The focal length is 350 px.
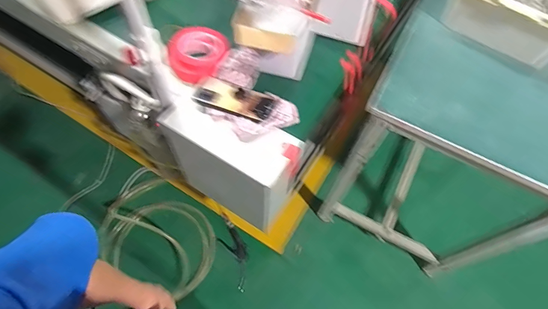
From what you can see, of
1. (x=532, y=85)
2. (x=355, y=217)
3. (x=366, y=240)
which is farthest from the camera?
(x=366, y=240)

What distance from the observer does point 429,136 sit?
2.486 feet

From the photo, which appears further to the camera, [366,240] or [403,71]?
[366,240]

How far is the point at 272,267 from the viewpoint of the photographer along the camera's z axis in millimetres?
1351

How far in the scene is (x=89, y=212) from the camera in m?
1.416

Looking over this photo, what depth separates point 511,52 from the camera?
0.803 m

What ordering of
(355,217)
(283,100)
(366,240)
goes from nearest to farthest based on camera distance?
(283,100) < (355,217) < (366,240)

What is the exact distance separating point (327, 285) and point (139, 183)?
0.836 metres

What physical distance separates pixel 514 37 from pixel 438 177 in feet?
2.254

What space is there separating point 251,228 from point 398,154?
678mm

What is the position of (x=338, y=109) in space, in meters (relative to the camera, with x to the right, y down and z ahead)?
(0.183, -0.127, 1.002)

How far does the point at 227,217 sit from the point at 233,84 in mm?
727

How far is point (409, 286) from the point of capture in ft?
4.382

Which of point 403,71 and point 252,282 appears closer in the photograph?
point 403,71

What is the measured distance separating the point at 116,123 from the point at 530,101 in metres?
1.168

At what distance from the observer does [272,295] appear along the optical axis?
52.62 inches

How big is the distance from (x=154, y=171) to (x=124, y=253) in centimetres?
33.4

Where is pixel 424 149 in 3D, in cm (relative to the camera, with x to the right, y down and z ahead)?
(60.7, -1.9, 141.7)

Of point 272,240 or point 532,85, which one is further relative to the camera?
point 272,240

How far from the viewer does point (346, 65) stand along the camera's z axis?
0.800 meters

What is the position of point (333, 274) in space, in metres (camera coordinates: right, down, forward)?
(0.231, 0.464, 1.362)

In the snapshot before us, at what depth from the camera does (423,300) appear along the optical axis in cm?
131.1

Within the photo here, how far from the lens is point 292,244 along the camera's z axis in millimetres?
1360
